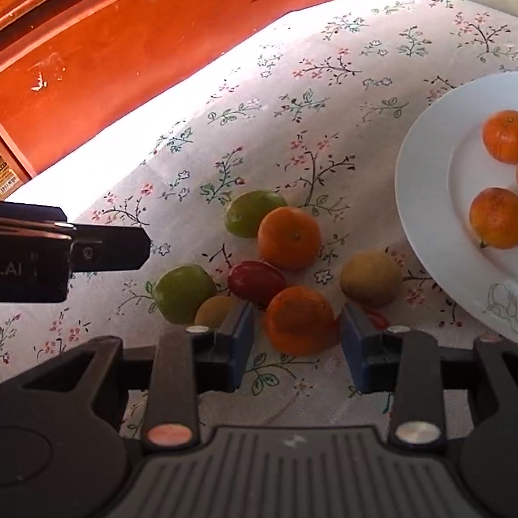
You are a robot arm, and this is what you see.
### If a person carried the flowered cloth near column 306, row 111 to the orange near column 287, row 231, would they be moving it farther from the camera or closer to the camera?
closer

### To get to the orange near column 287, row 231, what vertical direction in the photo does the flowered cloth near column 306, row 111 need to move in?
down

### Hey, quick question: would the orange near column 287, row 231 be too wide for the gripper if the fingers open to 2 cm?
yep

